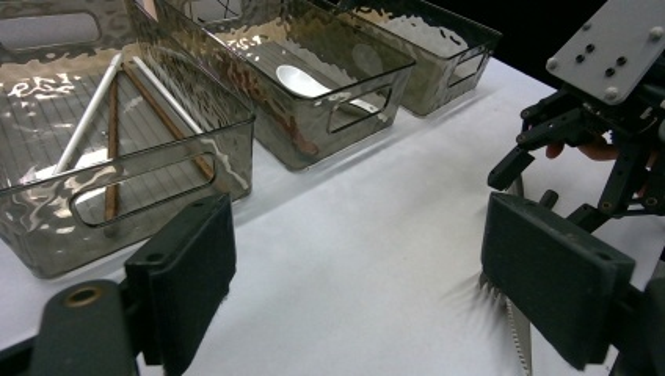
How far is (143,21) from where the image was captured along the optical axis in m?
0.340

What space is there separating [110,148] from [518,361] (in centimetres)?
35.3

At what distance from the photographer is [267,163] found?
31.3 cm

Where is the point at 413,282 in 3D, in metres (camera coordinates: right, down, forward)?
(0.060, 0.070, 0.251)

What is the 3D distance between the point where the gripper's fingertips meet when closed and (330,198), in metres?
0.183

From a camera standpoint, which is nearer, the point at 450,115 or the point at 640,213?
the point at 640,213

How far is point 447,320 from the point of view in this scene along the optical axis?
0.234 meters

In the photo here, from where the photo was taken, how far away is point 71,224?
7.52 inches

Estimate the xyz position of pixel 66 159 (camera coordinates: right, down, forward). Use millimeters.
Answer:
(-211, -23, 268)

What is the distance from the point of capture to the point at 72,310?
5.6 cm

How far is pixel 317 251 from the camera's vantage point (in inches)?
10.11

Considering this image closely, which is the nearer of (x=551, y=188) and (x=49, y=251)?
(x=49, y=251)

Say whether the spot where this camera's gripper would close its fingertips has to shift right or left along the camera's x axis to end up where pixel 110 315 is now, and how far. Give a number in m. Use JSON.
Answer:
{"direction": "left", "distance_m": 0.046}

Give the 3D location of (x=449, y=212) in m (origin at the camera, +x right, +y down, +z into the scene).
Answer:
(0.106, 0.022, 0.308)

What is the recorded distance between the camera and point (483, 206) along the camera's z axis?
0.322m

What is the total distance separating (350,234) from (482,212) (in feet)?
0.433

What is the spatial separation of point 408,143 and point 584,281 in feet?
1.021

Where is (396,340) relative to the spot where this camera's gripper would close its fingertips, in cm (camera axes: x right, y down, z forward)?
(3.1, 9.1, 10.5)

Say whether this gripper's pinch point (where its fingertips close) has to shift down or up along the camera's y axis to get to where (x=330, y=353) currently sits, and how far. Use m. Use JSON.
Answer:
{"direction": "down", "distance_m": 0.093}

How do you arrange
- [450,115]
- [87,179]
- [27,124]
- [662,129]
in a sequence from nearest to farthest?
1. [87,179]
2. [662,129]
3. [27,124]
4. [450,115]

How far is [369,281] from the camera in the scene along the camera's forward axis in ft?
0.808

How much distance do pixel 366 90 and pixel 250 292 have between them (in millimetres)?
193

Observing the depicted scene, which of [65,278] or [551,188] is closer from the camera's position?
[65,278]

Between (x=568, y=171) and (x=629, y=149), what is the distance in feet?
0.593

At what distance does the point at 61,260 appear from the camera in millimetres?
202

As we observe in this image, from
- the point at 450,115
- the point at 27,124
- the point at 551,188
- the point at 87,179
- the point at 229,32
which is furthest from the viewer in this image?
the point at 229,32

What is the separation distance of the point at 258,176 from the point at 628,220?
37.3 centimetres
